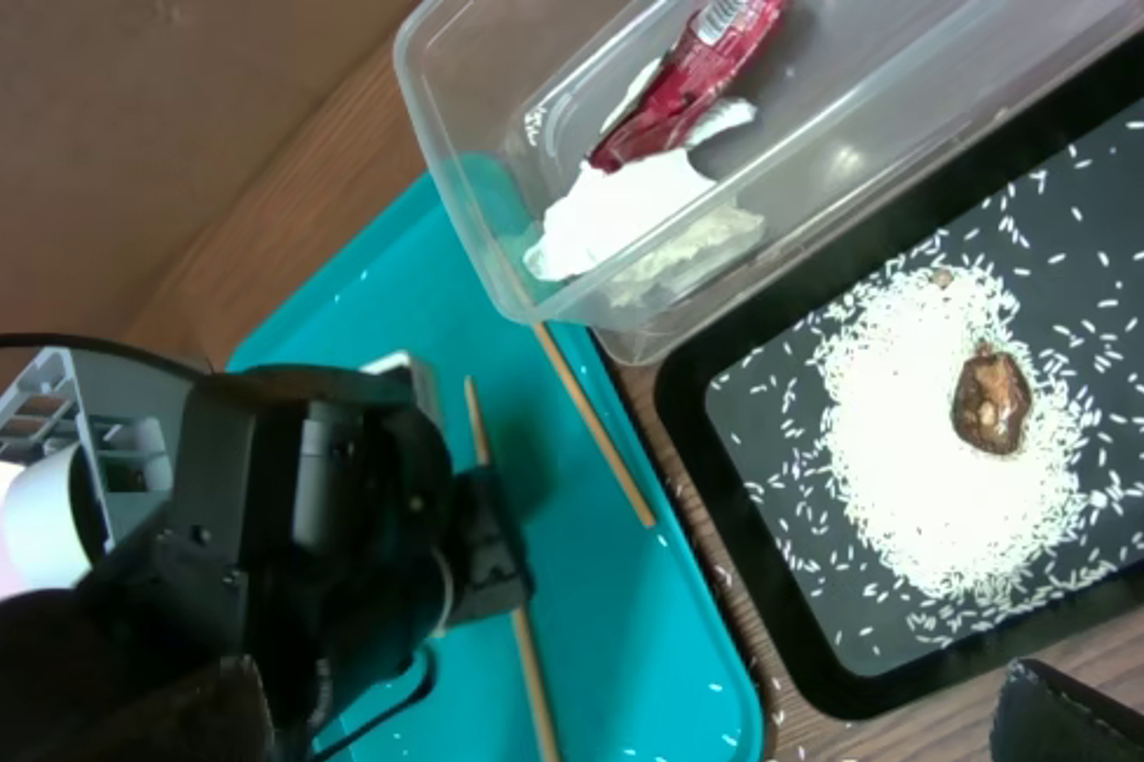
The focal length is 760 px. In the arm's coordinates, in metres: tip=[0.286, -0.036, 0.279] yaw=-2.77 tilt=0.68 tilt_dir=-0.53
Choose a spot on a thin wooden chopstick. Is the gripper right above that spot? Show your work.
Thin wooden chopstick: at (552, 760)
Where the gripper would land: (910, 547)
Error right in the picture ≈ -0.189 m
Error up in the picture ≈ -0.124 m
Picture right, in the arm's axes = (cos(yaw), sin(yaw)) = (cos(-2.77), sin(-2.77)) = (-0.932, -0.363)
Picture up, in the arm's axes = (-sin(yaw), cos(yaw)) = (0.363, -0.932)
Move = error right × picture right + error up × picture up = -0.189 × (-0.932, -0.363) + (-0.124) × (0.363, -0.932) = (0.131, 0.184) m
Target = tip + move = (0.286, -0.036) + (0.131, 0.184) = (0.417, 0.148) m
Distance to move = √(0.131² + 0.184²) = 0.226 m
Lined up (within 0.02 m)? 0.226 ≥ 0.02, so no
